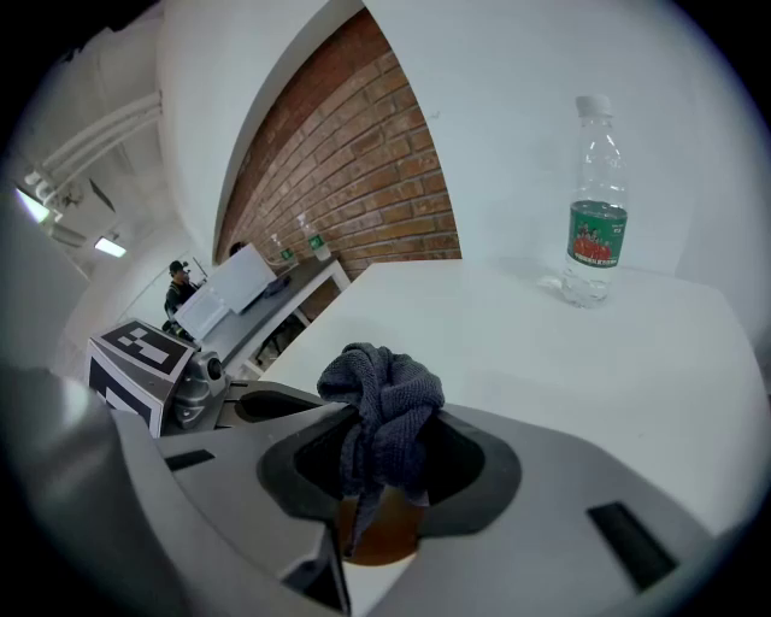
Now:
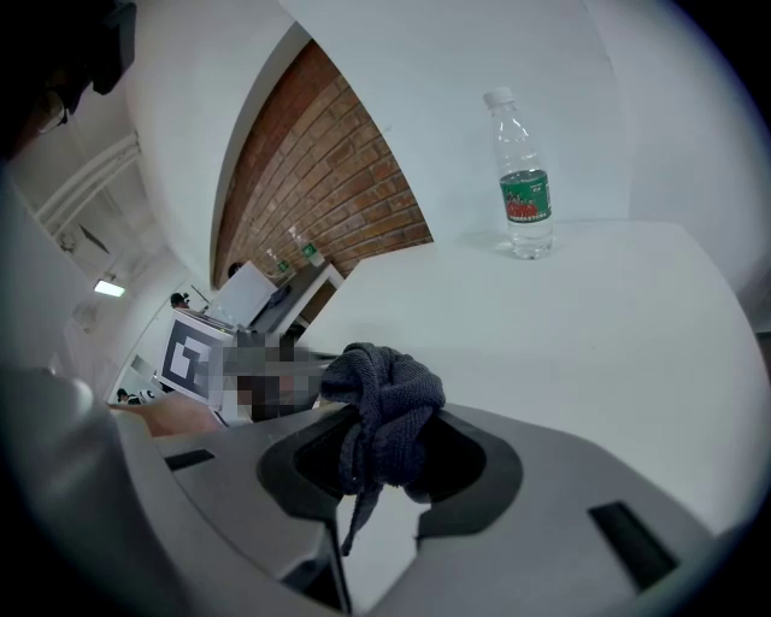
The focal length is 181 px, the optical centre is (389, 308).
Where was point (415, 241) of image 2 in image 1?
[434, 252]
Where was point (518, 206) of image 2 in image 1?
[590, 245]
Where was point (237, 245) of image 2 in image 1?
[243, 224]
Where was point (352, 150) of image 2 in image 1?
[381, 139]
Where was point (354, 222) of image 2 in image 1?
[370, 220]
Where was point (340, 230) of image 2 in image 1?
[352, 226]
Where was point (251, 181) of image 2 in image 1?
[266, 159]
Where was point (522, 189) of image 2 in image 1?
[601, 226]
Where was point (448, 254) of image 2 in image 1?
[478, 276]
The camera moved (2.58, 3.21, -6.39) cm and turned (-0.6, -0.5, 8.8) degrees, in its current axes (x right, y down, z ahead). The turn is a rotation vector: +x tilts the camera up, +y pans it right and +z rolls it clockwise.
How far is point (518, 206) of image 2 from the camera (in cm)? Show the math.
Same point in image 1: (590, 245)
Lens distortion: too large to triangulate
Estimated depth ≈ 17.7 cm
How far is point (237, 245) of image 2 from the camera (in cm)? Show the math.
Same point in image 1: (243, 224)
Lens distortion: too large to triangulate
Estimated depth ≈ 120.4 cm
